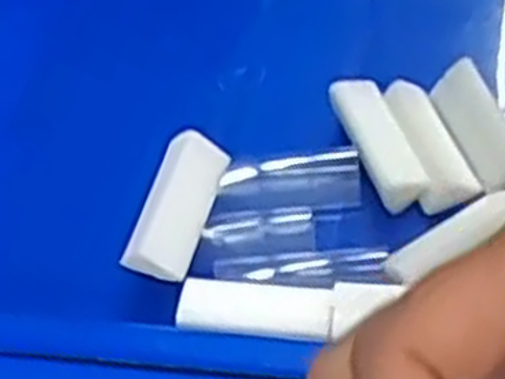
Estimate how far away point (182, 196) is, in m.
0.330
